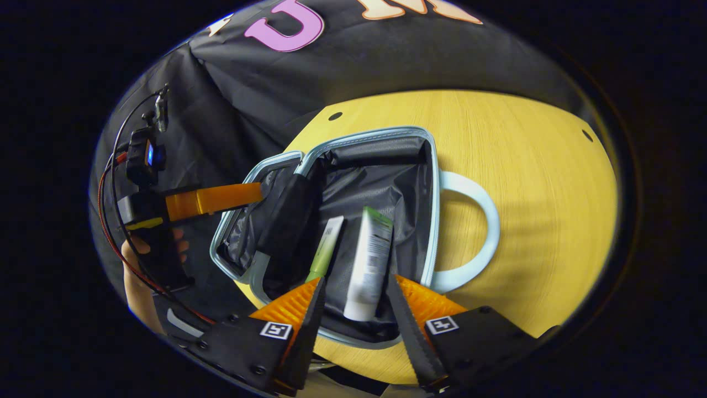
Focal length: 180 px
From where the picture was taken, the spot at x=415, y=143 is about 24.5 centimetres away.
The spot at x=263, y=289 appears at a camera distance of 21.6 centimetres.
When the spot at x=407, y=116 and the spot at x=453, y=297 are compared by distance to the camera, the closer is the spot at x=453, y=297.
From where the picture was taken, the spot at x=280, y=108 is about 63.3 centimetres away.
Looking through the camera, the spot at x=294, y=271 is about 26.5 centimetres away.
Taking depth into account, the spot at x=294, y=271 and the spot at x=407, y=116 are 45.8 centimetres apart.
The spot at x=232, y=272 lies at roughly 23.7 centimetres from the camera.
